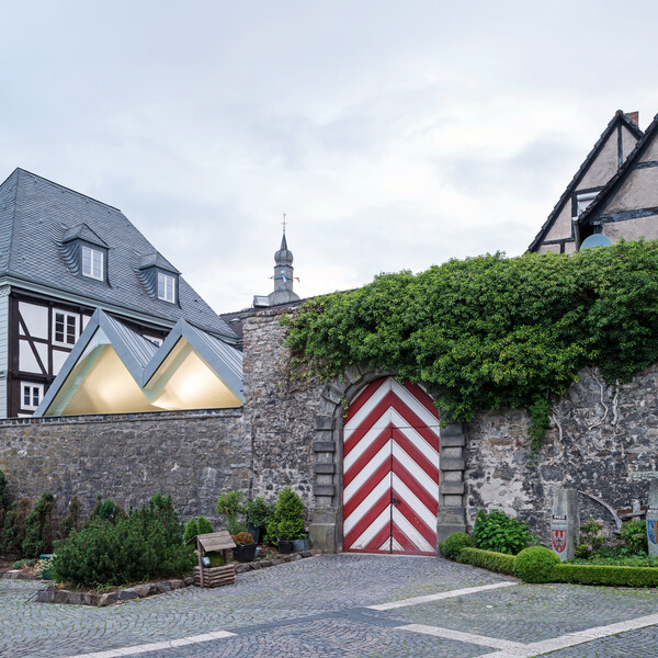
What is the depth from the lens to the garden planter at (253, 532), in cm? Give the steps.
Edge pixels: (254, 525), (254, 543)
Real size parallel to the image plane: about 28.0 cm
Apparent size = 543 - 525 = 18 px
Focal length: about 770 px
Depth = focal length * real size / apparent size = 770 * 28.0 / 18 = 1197.8 cm
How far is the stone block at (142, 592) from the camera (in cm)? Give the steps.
Edge pixels: (135, 591), (153, 591)
Real size parallel to the image plane: about 20.9 cm
Apparent size = 153 - 135 = 18 px
Depth = focal length * real size / apparent size = 770 * 20.9 / 18 = 894.1 cm
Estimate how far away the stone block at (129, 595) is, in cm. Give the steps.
Edge pixels: (117, 597), (137, 594)
Real size parallel to the image plane: about 22.6 cm
Apparent size = sqrt((137 - 117)^2 + (597 - 594)^2) = 20 px
Depth = focal length * real size / apparent size = 770 * 22.6 / 20 = 870.1 cm
